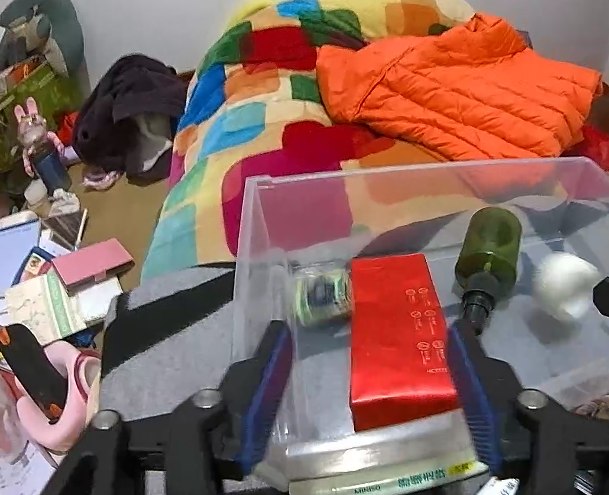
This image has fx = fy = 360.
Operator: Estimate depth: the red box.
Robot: 19 cm
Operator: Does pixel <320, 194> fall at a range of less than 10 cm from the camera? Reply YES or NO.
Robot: NO
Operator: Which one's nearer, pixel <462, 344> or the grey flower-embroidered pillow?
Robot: not visible
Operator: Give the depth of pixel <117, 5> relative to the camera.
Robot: 121 cm
